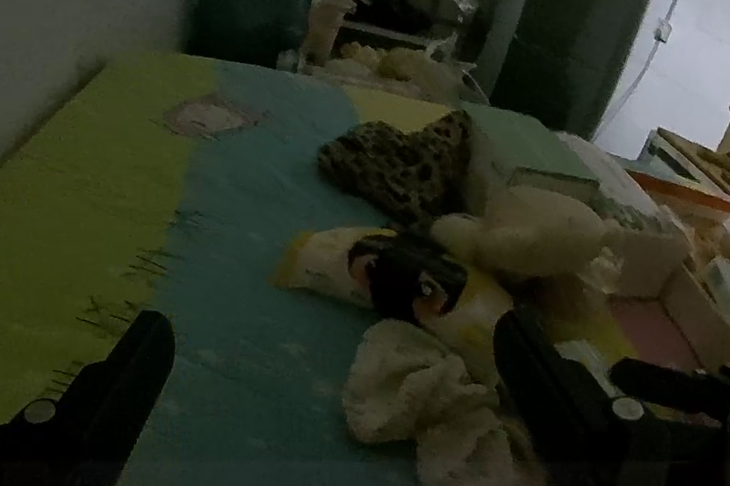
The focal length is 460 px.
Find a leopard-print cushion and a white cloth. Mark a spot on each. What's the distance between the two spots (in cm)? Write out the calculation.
Leopard-print cushion: at (409, 175), depth ~ 26.7 cm
White cloth: at (409, 386), depth ~ 14.7 cm
Difference across the image ~ 7.8 cm
Depth difference = 26.7 - 14.7 = 12.0 cm
Distance = sqrt(difference across the image**2 + depth difference**2) = sqrt(7.8**2 + 12.0**2) = 14.3 cm
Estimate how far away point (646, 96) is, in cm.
183.6
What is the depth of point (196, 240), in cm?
22.1
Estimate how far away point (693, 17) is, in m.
1.515
